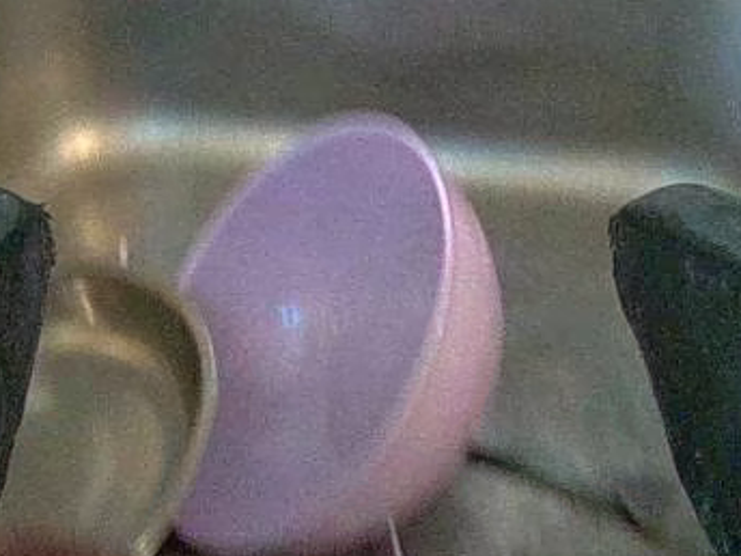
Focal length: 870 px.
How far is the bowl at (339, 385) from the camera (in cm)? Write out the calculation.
Real size ≈ 14.7 cm
Endpoints: (338, 549), (342, 120)
Size in the image = √((342 − 338)² + (549 − 120)²) = 429 px
Depth = focal length × real size ÷ size in the image = 870 × 14.7 ÷ 429 = 29.8 cm
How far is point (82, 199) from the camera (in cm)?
41.5
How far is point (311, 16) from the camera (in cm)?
40.7
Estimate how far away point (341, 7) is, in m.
0.401
